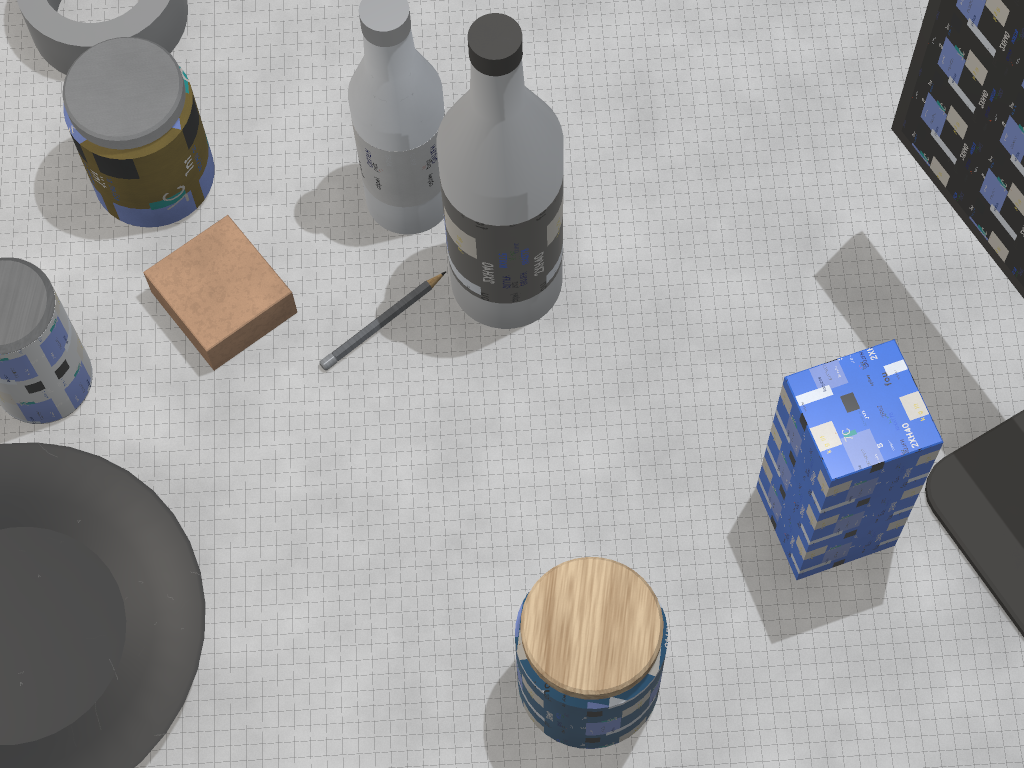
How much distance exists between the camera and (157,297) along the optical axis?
1.399 meters

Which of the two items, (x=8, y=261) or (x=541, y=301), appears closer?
(x=8, y=261)

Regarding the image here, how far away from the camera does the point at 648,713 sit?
126.9 cm

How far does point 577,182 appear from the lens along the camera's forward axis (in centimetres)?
143.8

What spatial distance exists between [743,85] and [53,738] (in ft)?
2.122

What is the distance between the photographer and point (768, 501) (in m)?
1.326

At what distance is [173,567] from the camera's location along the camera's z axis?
131.7cm

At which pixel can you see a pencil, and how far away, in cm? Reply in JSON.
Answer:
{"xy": [379, 322], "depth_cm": 139.1}

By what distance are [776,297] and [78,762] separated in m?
0.546

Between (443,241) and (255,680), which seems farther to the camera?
(443,241)

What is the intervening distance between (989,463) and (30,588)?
62.1 centimetres

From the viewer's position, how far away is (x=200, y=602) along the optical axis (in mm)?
1304

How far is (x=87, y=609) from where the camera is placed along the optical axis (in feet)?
4.329

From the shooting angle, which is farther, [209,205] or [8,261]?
[209,205]

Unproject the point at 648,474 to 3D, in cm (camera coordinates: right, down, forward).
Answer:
(8.9, 5.9, 135.3)

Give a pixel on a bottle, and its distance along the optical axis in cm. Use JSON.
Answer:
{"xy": [502, 185], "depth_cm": 121.8}

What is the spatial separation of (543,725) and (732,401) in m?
0.257

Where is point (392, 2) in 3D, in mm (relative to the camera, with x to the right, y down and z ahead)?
(-71, -225, 1226)

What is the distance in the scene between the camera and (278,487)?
1.354 metres
